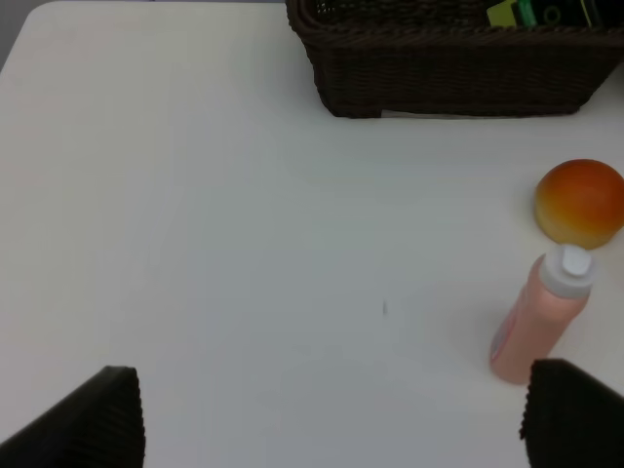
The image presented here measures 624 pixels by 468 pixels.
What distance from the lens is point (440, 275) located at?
44.1 centimetres

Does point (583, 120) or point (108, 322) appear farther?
point (583, 120)

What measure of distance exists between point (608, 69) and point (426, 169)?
0.539ft

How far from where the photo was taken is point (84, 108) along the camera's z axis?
21.73 inches

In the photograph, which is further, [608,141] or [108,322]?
[608,141]

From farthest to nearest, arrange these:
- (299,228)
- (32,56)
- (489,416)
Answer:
(32,56)
(299,228)
(489,416)

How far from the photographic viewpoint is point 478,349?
15.90 inches

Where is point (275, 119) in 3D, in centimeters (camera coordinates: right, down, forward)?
(-3.2, -10.2, 54.7)

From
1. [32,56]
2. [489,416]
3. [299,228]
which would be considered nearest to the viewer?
[489,416]

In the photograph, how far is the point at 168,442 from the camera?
14.21 inches

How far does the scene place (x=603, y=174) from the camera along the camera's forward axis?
440 mm

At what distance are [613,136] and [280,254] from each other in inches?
12.83

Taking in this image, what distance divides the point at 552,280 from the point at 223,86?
0.38 m

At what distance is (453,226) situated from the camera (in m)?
0.47

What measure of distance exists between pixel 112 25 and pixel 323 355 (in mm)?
442

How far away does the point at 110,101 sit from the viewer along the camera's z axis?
1.833ft

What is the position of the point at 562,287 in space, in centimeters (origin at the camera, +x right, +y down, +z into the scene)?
(12.6, 2.9, 30.0)

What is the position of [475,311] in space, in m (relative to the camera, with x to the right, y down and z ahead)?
(0.117, 0.058, 0.422)

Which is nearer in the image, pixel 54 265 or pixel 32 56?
pixel 54 265

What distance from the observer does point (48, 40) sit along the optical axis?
61.8 cm

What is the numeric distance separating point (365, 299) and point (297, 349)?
6.2 centimetres

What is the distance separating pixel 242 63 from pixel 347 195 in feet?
0.67

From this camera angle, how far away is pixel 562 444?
10.4 centimetres
